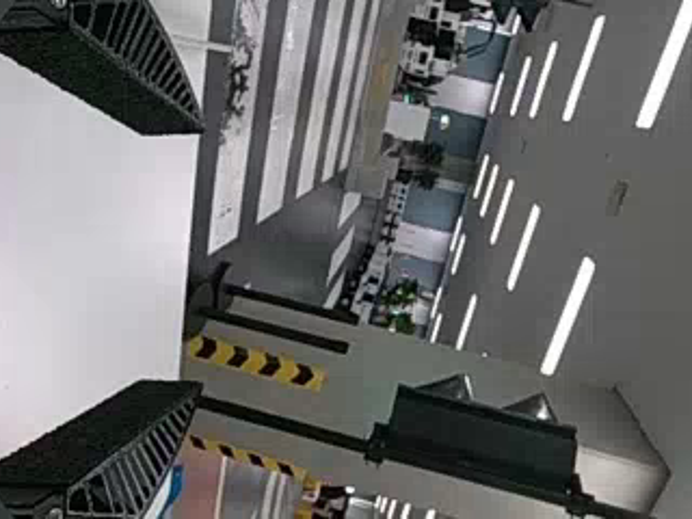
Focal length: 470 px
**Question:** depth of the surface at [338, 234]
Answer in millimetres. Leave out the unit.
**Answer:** 7328

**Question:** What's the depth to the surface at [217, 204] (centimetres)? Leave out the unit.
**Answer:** 262.0

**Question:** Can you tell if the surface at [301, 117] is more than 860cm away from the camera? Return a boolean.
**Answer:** False

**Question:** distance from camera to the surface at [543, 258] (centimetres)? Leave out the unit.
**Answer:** 539.4

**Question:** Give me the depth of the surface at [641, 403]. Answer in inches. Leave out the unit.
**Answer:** 108.4

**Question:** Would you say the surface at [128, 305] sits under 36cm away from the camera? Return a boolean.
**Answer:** False

